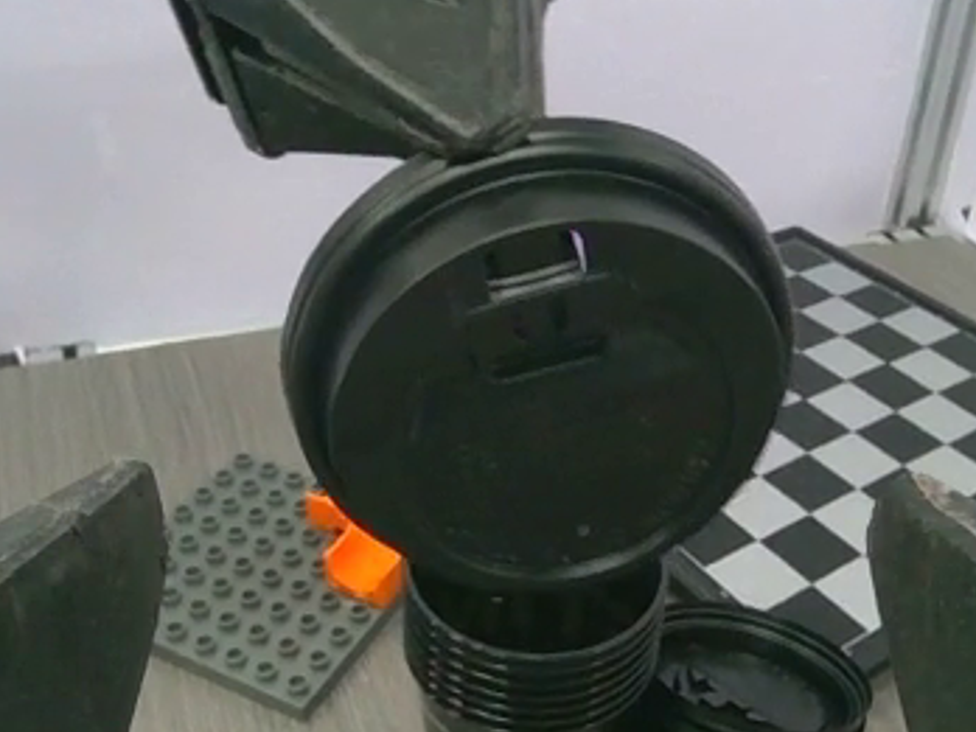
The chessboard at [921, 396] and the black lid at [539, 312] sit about 0.553 meters from each other.
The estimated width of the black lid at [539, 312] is 0.083 meters.
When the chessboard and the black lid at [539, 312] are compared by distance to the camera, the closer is the black lid.
